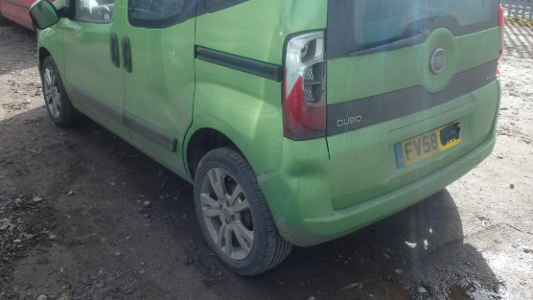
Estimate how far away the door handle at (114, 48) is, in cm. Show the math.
Edges: (113, 33), (115, 66)
Actual size ≈ 19.4 cm
Size in the image = √((115 − 113)² + (66 − 33)²) = 33 px
Focal length ≈ 500 px
Distance from the camera = focal length × actual size ÷ size in the image = 500 × 19.4 ÷ 33 = 293.9 cm
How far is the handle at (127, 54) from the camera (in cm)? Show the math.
Edges: (126, 36), (128, 72)
Actual size ≈ 19.8 cm
Size in the image = √((128 − 126)² + (72 − 36)²) = 36 px
Distance from the camera = focal length × actual size ÷ size in the image = 500 × 19.8 ÷ 36 = 275.0 cm
